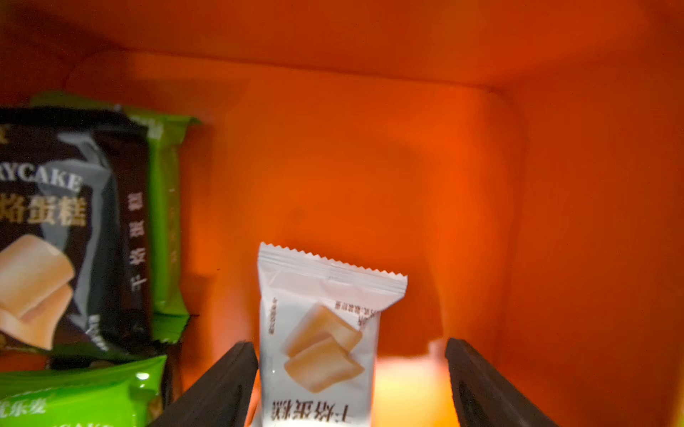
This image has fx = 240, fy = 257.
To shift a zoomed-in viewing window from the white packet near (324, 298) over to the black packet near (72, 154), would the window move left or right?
Left.
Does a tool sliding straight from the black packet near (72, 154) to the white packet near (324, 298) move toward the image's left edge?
No.
